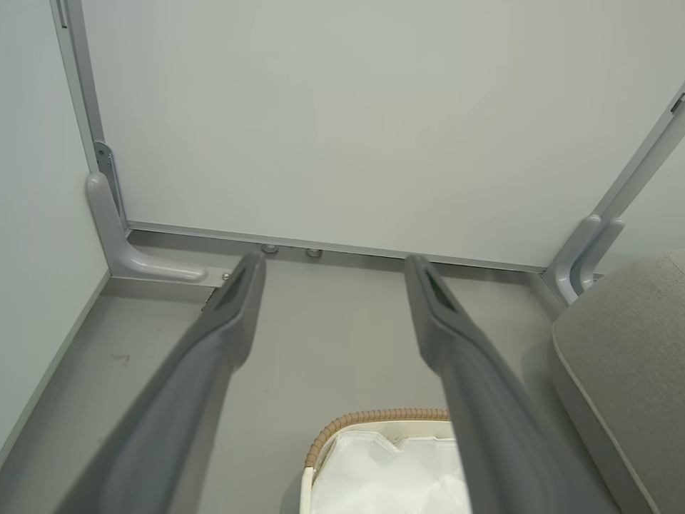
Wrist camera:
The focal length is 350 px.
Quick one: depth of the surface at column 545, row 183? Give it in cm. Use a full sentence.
Along the camera's viewing axis, the surface at column 545, row 183 is 69.1 cm out.

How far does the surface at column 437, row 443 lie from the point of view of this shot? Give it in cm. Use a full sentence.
The surface at column 437, row 443 has a depth from the camera of 44.3 cm.

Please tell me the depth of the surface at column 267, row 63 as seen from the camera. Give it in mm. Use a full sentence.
Seen from the camera, the surface at column 267, row 63 lies at a depth of 497 mm.

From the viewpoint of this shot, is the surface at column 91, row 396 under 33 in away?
Yes.

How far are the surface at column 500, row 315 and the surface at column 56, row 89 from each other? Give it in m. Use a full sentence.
From the surface at column 500, row 315 to the surface at column 56, row 89 it is 0.875 m.

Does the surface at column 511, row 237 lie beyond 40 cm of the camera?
Yes.

